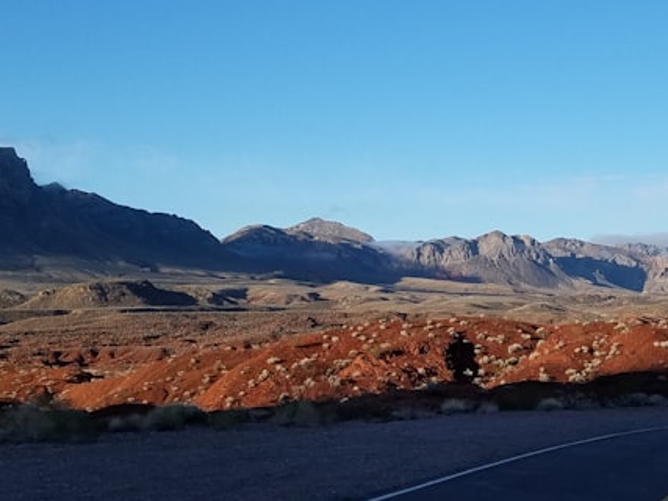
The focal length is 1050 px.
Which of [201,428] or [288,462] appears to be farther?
[201,428]

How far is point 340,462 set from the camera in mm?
17716

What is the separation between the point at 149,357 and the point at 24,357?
27.6 feet

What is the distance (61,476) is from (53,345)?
61.9 metres

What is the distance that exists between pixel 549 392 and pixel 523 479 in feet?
80.3

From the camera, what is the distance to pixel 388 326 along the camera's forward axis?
171ft

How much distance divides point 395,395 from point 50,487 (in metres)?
22.1

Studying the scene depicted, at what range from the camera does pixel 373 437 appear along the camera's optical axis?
2309cm

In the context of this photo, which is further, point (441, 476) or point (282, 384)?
point (282, 384)

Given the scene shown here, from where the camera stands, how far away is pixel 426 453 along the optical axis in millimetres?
19152

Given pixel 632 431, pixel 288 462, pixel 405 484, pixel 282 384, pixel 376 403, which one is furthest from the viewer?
pixel 282 384

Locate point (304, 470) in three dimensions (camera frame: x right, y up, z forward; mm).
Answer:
(-410, -3370, 16654)

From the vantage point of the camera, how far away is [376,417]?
30.2 m

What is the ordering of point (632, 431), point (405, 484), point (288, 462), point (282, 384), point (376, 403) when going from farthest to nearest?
point (282, 384) > point (376, 403) > point (632, 431) > point (288, 462) > point (405, 484)

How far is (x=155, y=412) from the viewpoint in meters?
28.0

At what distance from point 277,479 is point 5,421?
12.0 meters

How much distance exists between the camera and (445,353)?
4676 centimetres

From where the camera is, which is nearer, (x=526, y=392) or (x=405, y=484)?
(x=405, y=484)

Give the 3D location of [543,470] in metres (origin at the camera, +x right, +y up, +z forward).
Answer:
(3.36, -3.53, 16.76)

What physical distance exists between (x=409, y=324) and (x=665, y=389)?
14.1 m

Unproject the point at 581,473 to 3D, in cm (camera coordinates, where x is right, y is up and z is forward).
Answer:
(390, -353, 1646)

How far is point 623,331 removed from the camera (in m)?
53.6

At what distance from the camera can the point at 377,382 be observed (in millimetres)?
40918
